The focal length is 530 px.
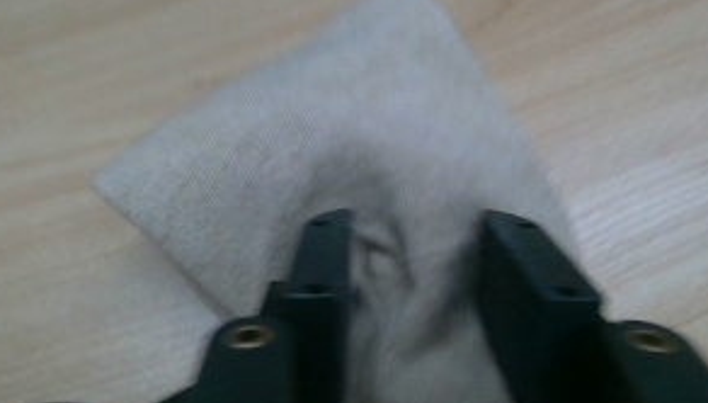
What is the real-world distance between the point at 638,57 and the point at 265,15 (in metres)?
0.11

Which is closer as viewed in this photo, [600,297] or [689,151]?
[600,297]

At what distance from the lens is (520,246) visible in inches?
3.11

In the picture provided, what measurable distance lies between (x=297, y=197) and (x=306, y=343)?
2.7 centimetres

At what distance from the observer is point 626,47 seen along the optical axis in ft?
0.48

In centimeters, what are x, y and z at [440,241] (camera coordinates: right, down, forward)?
(1.4, 0.7, 8.5)

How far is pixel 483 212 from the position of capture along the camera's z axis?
88mm

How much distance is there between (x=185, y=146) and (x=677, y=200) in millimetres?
110

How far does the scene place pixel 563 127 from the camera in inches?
5.30

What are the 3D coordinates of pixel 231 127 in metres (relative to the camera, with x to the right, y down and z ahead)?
(-0.023, -0.014, 0.100)

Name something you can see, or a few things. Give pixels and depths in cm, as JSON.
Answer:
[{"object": "rough triangle", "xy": [386, 176], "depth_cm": 8.7}]

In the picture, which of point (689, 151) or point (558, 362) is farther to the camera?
point (689, 151)

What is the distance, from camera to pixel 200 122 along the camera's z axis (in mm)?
102

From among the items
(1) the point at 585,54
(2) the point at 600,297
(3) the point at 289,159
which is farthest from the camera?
(1) the point at 585,54

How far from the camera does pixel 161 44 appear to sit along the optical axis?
16.4 cm

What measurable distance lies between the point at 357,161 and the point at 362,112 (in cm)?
1.9

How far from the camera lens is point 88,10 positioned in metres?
0.17

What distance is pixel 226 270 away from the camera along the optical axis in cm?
9.7
